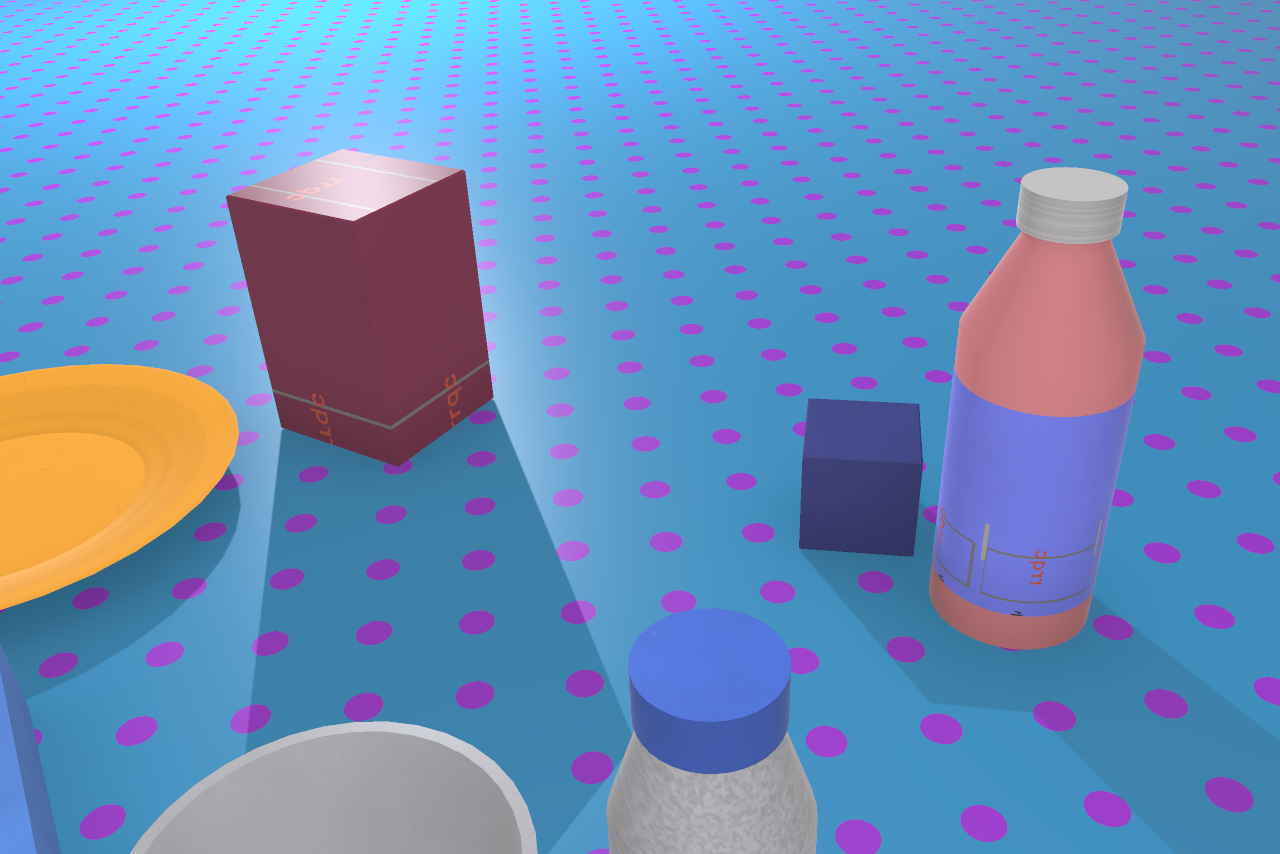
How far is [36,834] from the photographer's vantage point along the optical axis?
30.1cm

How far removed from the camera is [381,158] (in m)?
0.519

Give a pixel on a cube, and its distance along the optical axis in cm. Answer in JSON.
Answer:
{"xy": [861, 477], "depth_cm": 42.5}

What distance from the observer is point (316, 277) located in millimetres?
478

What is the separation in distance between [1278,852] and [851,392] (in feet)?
0.920

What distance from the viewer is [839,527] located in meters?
0.438

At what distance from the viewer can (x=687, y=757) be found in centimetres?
20.2

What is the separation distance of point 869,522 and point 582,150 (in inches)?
21.48

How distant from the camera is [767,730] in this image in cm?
20.2

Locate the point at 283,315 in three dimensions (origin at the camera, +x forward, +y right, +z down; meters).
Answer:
(0.502, -0.158, -0.049)

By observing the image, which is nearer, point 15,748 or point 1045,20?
point 15,748

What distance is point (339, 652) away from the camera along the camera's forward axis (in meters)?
0.407

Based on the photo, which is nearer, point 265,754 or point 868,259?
point 265,754

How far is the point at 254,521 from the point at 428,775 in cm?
25.6

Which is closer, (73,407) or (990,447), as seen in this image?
(990,447)

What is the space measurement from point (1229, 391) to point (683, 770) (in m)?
0.436

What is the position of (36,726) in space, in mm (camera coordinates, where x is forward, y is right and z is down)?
(382, -204, 101)

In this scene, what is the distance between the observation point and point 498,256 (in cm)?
71.8
